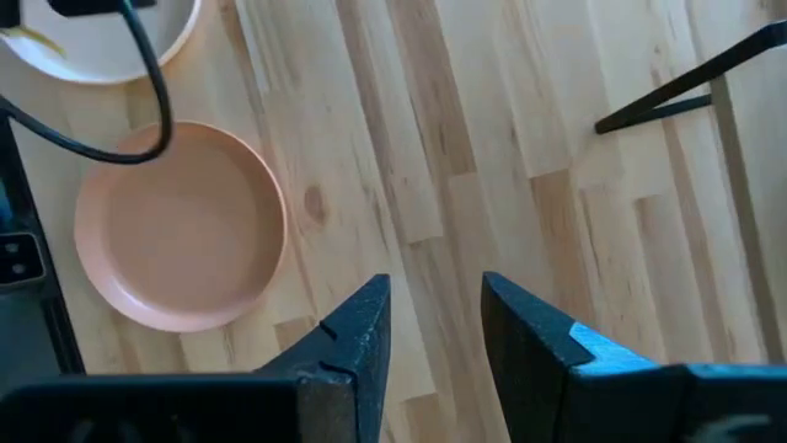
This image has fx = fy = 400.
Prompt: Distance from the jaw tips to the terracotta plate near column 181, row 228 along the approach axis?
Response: Around 24.5 cm forward.

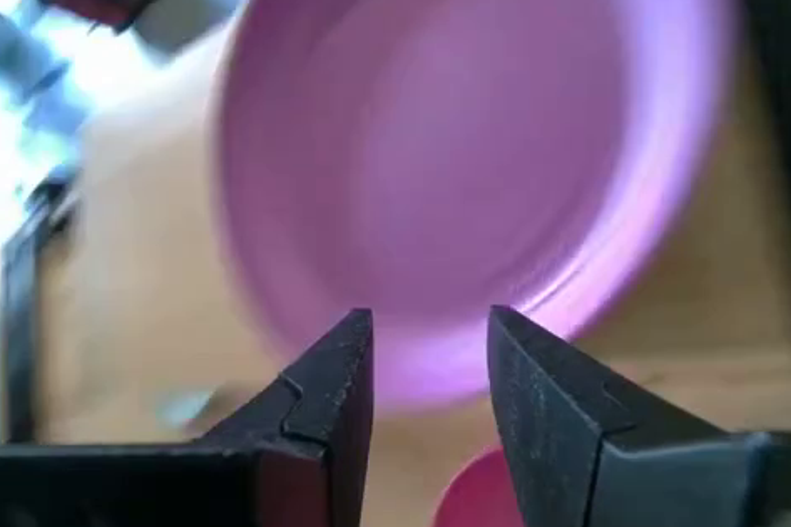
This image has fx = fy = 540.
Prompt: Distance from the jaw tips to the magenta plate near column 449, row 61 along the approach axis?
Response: Around 11.1 cm forward.

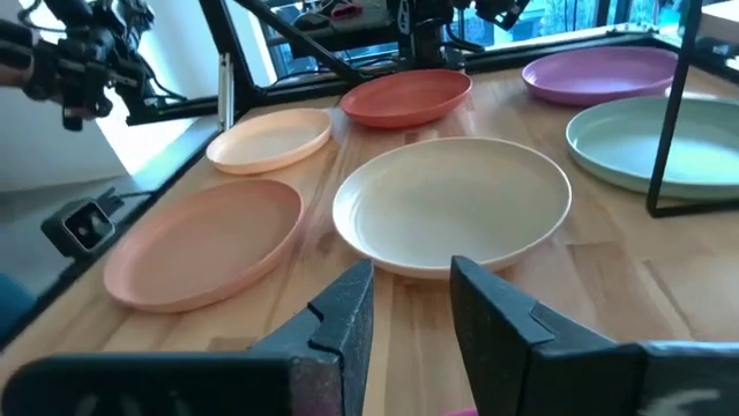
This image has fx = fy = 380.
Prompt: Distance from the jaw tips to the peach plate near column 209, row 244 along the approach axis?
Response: Around 24.1 cm forward.

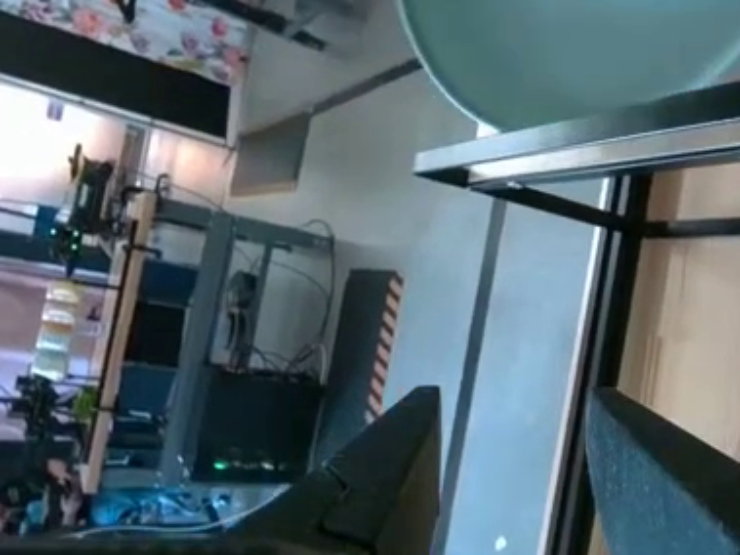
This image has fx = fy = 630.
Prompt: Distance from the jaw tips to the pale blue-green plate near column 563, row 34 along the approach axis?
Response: Around 21.4 cm forward.

